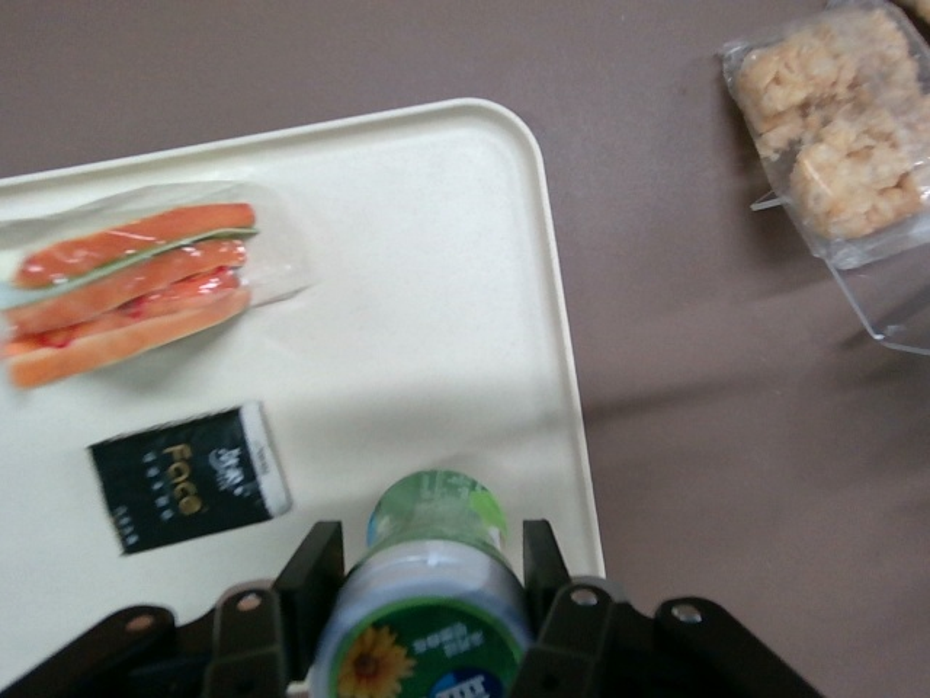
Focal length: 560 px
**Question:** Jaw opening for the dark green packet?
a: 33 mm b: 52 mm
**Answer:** b

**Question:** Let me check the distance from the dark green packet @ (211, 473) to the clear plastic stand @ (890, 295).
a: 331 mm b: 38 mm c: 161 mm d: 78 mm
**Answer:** a

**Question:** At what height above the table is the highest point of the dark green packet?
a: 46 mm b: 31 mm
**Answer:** b

